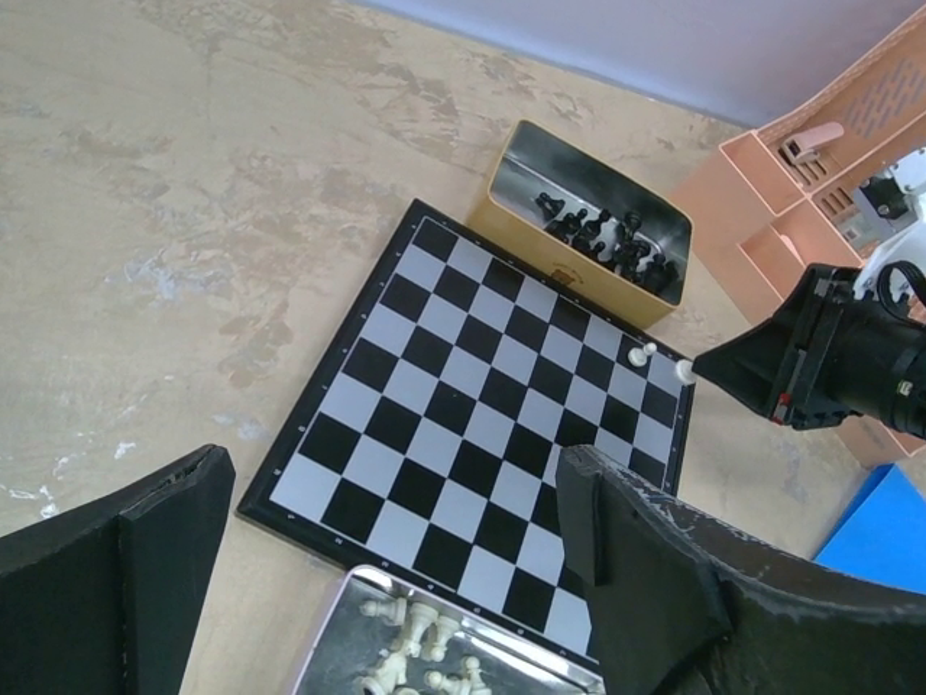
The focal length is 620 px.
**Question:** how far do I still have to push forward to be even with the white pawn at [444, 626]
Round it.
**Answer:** Around 0.05 m forward.

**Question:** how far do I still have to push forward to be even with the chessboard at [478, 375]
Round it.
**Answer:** Around 0.21 m forward.

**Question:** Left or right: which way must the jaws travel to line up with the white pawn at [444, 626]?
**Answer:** It's right for the white pawn at [444, 626].

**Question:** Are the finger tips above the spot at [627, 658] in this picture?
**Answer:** Yep.

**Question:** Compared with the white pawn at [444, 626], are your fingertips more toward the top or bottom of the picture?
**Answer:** The fingertips are nearer the top of the picture than the white pawn at [444, 626].

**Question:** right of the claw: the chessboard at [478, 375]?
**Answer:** yep

